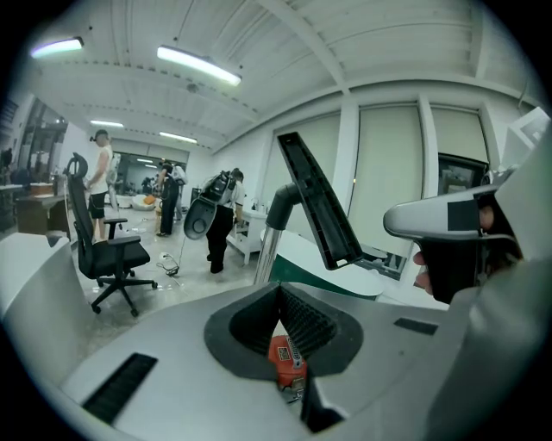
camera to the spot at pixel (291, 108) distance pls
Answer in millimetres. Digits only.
2068
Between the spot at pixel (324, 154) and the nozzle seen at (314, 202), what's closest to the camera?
nozzle seen at (314, 202)
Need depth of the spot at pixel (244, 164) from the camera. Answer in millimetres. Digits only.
3050
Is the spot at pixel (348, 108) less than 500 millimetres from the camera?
nope
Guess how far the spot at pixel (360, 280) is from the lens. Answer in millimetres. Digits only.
993
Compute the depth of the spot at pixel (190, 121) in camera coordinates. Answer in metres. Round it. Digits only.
2.82
